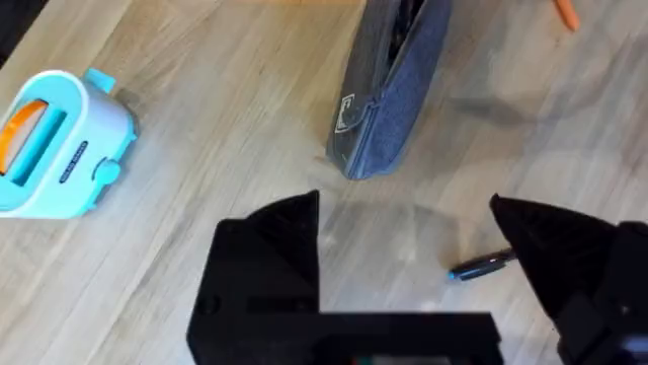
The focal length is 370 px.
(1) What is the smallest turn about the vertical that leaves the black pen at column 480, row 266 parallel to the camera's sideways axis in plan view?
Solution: 19°.
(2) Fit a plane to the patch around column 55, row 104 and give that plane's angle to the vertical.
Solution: 86°.
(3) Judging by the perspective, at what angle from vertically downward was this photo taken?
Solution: 8°.
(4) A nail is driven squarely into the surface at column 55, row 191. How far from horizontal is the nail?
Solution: 2°.
